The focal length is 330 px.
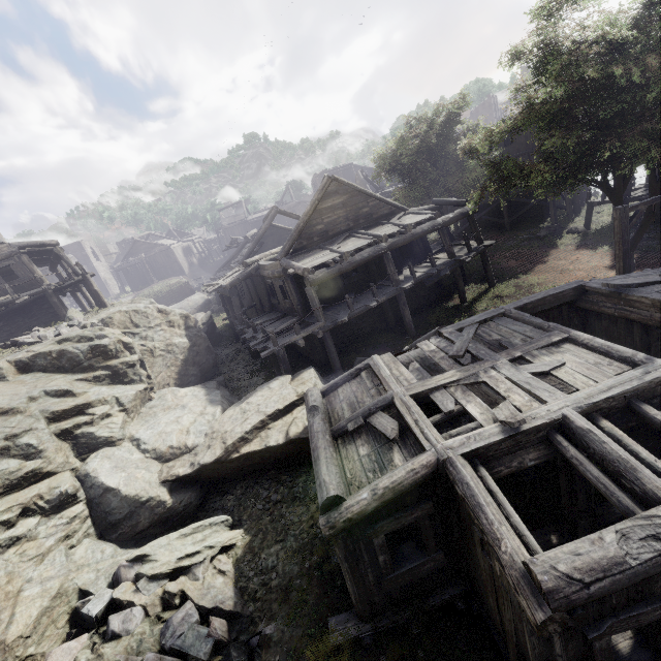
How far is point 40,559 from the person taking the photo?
8.16 metres

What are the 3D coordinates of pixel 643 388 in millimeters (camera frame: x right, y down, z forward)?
(5591, 1041, 5895)

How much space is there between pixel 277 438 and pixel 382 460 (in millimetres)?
4861

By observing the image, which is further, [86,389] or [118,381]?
[118,381]

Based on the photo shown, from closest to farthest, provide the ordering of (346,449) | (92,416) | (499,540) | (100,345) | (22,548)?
(499,540), (346,449), (22,548), (92,416), (100,345)

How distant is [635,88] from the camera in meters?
12.4

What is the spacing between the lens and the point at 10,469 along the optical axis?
343 inches

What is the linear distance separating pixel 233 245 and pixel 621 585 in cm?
3756

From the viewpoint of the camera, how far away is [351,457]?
7.17 metres

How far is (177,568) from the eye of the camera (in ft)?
27.2

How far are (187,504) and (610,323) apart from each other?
1404 centimetres

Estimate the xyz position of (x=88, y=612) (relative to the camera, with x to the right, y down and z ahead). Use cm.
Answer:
(-562, 655, 767)

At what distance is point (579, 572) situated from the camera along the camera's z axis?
3832 millimetres

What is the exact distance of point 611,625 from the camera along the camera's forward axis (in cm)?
400

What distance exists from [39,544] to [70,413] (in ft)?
13.1

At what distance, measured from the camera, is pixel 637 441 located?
857cm

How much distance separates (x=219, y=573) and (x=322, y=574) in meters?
2.76

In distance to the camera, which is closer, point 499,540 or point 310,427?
point 499,540

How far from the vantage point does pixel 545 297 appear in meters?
10.2

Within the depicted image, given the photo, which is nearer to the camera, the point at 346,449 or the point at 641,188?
the point at 346,449

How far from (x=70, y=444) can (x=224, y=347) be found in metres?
14.1

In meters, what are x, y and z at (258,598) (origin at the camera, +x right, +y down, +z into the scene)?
(-1.69, 6.32, 7.79)

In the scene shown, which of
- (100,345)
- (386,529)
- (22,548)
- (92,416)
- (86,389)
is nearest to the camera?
(386,529)
